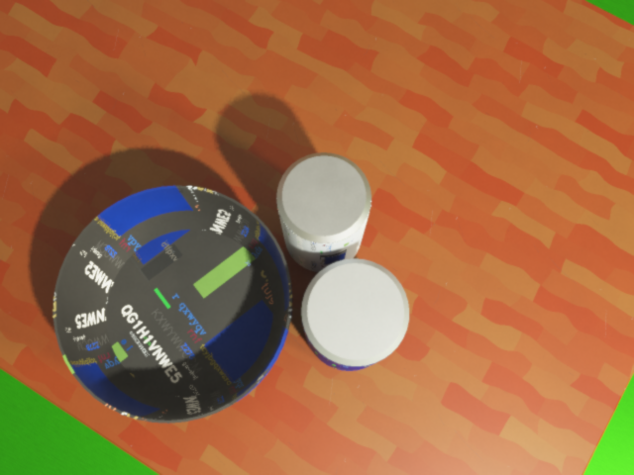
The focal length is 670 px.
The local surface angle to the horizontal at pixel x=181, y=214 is 69 degrees.
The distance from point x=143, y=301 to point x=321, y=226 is 8in.
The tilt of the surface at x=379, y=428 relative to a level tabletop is 0 degrees.
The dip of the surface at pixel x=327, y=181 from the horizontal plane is 0 degrees.
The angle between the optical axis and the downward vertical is 13 degrees.
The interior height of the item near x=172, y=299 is 3in.
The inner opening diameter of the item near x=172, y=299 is 7in.
